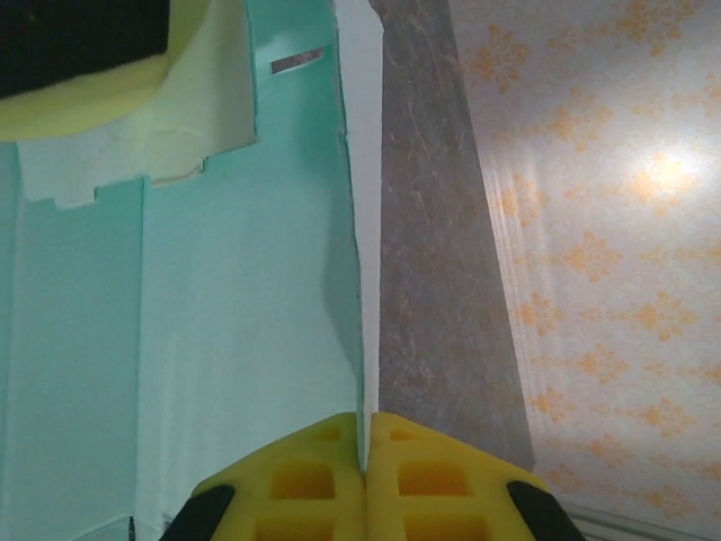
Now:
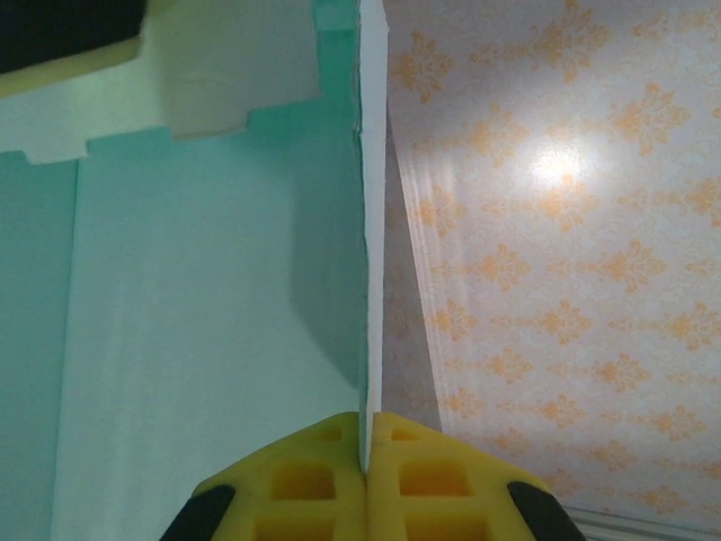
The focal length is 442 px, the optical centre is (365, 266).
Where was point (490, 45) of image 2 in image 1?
[568, 29]
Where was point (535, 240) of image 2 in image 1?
[625, 227]
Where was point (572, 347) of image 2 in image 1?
[674, 344]
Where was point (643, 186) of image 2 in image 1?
out of view
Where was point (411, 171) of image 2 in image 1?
[492, 162]
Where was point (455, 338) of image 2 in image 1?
[542, 333]
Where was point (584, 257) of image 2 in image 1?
[682, 243]
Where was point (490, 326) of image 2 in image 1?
[579, 320]
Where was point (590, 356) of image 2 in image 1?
[697, 355]
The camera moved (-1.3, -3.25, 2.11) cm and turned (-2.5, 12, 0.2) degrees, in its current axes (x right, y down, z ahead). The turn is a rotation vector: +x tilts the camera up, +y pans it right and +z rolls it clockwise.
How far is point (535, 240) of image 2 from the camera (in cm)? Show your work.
Match in image 1: (625, 227)
Lens distortion: small
Without the rotation = (625, 227) rotated by (2.5, -12, -0.2) degrees = (513, 211)
Disparity in y = 211 − 240 = -29 px
Pixels from centre = 211 − 266 = -55 px
Depth = (focal length × move down − pixels from centre × move ahead) / disparity = (442 × (-3.25) − (-55) × 2.11) / (-29) = (-1436.5 − (-116.05)) / (-29) = -1320.45 / (-29) = 45.5 cm
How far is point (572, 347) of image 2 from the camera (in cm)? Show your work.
Match in image 1: (674, 344)
Lens distortion: small
Without the rotation = (674, 344) rotated by (2.5, -12, -0.2) degrees = (551, 316)
Disparity in y = 316 − 347 = -31 px
Pixels from centre = 316 − 266 = 50 px
Depth = (focal length × move down − pixels from centre × move ahead) / disparity = (442 × (-3.25) − 50 × 2.11) / (-31) = (-1436.5 − 105.5) / (-31) = -1542 / (-31) = 49.7 cm
